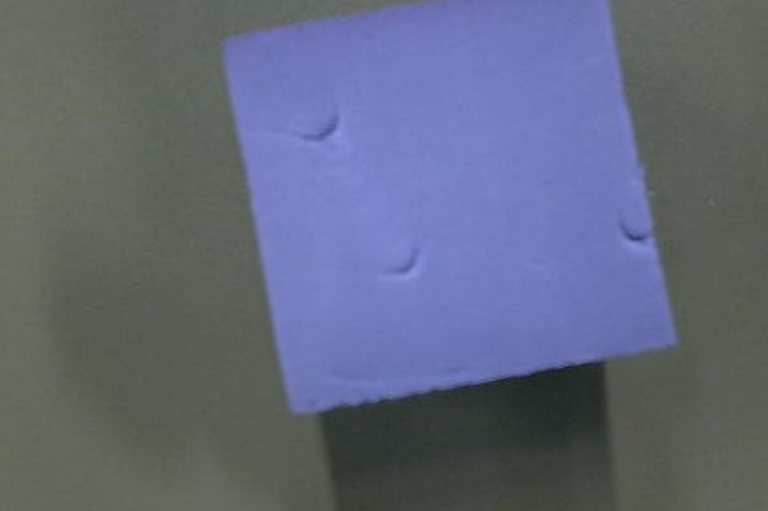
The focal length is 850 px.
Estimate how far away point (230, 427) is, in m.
0.192
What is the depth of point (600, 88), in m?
0.132
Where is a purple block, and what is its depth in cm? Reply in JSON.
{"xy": [449, 204], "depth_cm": 13.2}
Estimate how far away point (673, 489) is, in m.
0.192
